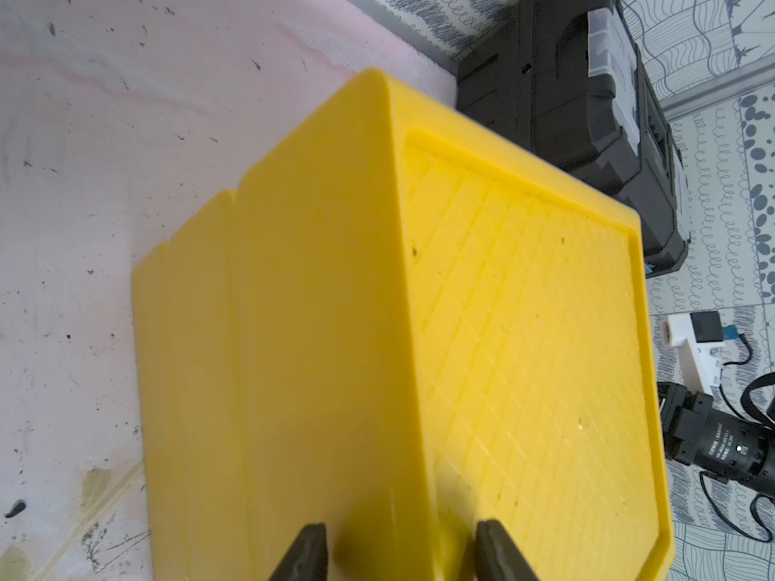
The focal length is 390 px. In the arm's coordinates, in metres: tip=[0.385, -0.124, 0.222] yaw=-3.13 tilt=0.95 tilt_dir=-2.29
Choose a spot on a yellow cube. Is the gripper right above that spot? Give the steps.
Yellow cube: pixel (393, 321)
Going straight down, the gripper lands at: (403, 547)
Offset right in the picture ≈ -0.019 m
Offset up in the picture ≈ 0.047 m
Picture right, in the arm's axes = (cos(yaw), sin(yaw)) = (cos(-3.13), sin(-3.13)) = (-1.000, -0.012)
Picture up, in the arm's axes = (-sin(yaw), cos(yaw)) = (0.012, -1.000)
Move = offset right × picture right + offset up × picture up = -0.019 × (-1.000, -0.012) + 0.047 × (0.012, -1.000) = (0.020, -0.047) m
Target = tip + move = (0.385, -0.124) + (0.020, -0.047) = (0.405, -0.171) m
Distance to move = √(0.020² + (-0.047)²) = 0.051 m
Lined up (within 0.02 m)? 0.051 ≥ 0.02, so no
